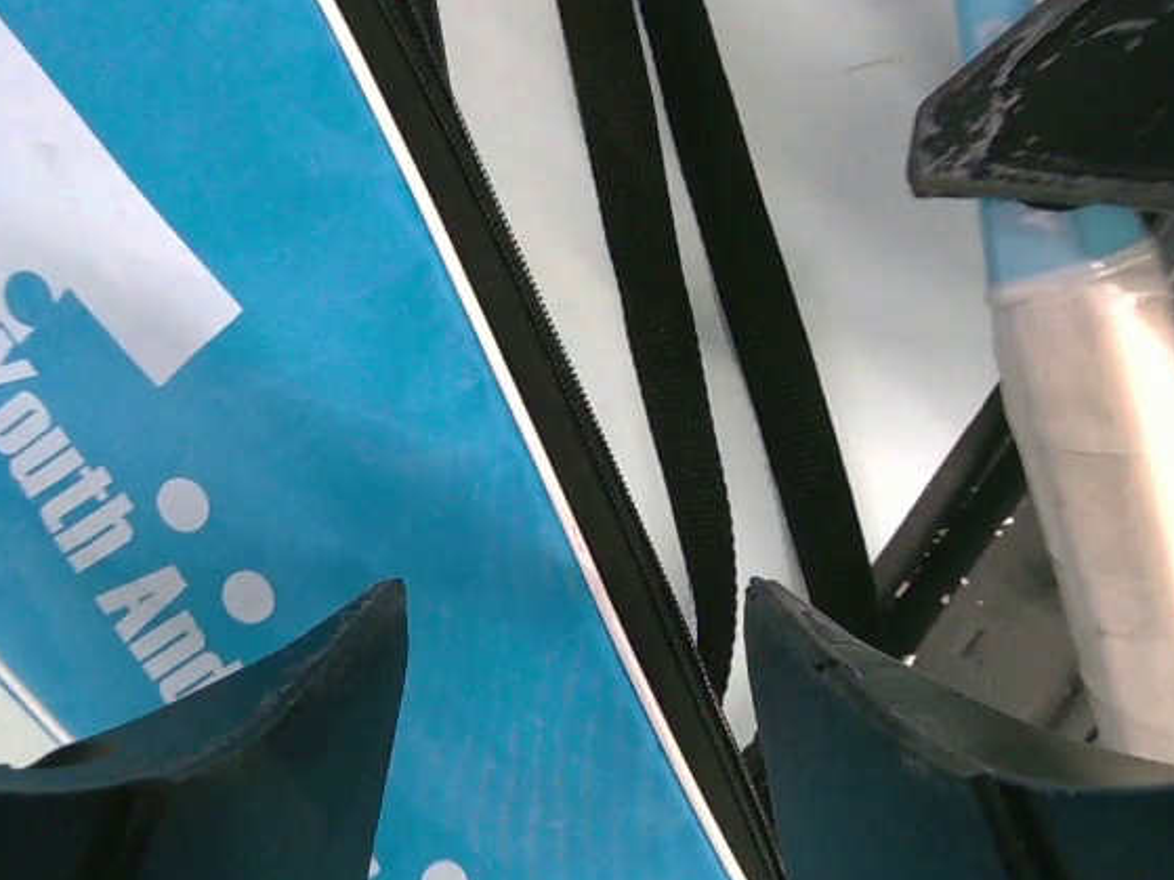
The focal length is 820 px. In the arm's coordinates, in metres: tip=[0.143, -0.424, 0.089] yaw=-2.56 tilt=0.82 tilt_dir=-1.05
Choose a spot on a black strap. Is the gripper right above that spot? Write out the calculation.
Black strap: pixel (629, 91)
Going straight down, the gripper lands at: (569, 581)
Error right in the picture ~ 0.019 m
Error up in the picture ~ 0.118 m
Picture right, in the arm's axes = (cos(yaw), sin(yaw)) = (cos(-2.56), sin(-2.56)) = (-0.836, -0.549)
Picture up, in the arm's axes = (-sin(yaw), cos(yaw)) = (0.549, -0.836)
Move = error right * picture right + error up * picture up = 0.019 * (-0.836, -0.549) + 0.118 * (0.549, -0.836) = (0.049, -0.109) m
Target = tip + move = (0.143, -0.424) + (0.049, -0.109) = (0.192, -0.533) m
Length of the move = sqrt(0.049**2 + (-0.109)**2) = 0.120 m
Lined up (within 0.02 m)? 0.120 >= 0.02, so no
